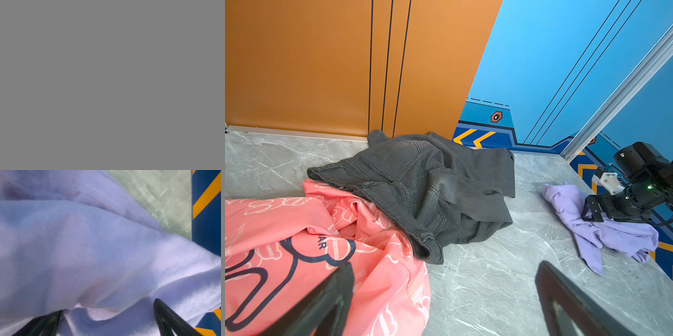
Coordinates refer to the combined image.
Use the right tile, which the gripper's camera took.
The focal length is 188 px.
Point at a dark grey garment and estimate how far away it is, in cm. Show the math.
Position in the image: (417, 180)
Endpoints: (306, 171), (510, 215)
Apparent span = √((510 − 306)² + (215 − 171)²) = 209 px
Actual span ≈ 44.2 cm
Depth = focal length × actual span / apparent span = 188 × 44.2 / 209 = 39.8 cm
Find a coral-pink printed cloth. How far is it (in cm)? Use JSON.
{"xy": [257, 233], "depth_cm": 20.3}
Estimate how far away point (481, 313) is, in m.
0.335
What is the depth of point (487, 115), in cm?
64.1
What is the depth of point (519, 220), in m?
0.512
